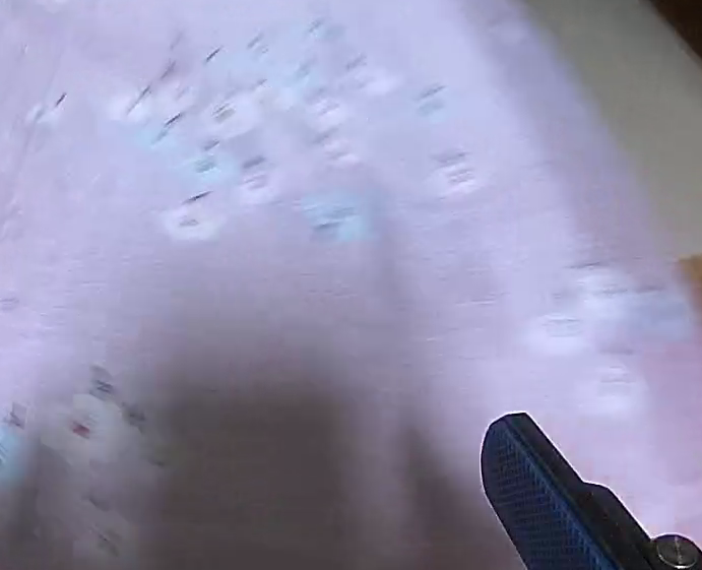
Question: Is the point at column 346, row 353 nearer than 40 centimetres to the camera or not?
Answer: yes

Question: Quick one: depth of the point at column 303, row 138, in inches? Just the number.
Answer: 9.8

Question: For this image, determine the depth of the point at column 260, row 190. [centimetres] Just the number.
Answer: 22.8

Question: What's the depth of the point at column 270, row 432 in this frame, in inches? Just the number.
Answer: 6.7

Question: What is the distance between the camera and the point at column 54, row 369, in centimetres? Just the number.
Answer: 17.2

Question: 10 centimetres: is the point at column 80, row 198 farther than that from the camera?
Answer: yes

